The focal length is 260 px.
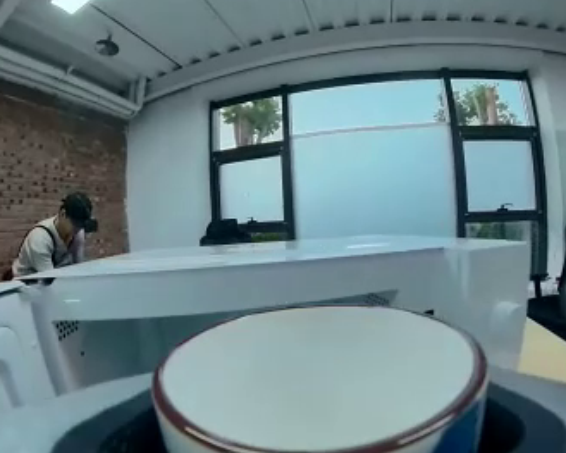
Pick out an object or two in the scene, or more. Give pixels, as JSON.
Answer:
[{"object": "cup", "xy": [319, 434]}]

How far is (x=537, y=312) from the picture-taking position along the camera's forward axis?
41.80 inches

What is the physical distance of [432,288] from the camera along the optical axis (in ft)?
0.642

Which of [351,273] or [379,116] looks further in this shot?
[379,116]

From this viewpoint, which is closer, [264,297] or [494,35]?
[264,297]

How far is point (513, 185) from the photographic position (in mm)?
1916

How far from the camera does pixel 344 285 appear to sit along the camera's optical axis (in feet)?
0.612

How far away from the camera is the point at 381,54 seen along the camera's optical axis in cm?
208.7

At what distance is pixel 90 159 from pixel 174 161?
0.946 meters

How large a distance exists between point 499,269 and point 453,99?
2694mm

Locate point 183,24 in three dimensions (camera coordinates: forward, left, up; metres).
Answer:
(1.957, 0.905, 1.773)

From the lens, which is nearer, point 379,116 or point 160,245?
point 379,116

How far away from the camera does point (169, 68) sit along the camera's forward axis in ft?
8.504

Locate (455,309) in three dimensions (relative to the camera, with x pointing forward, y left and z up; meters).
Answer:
(0.189, -0.148, -0.070)

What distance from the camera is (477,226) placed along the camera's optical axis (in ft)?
6.680

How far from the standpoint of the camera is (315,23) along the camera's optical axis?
6.628 feet

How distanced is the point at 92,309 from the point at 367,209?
2.403 metres

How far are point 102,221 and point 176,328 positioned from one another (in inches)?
116.40
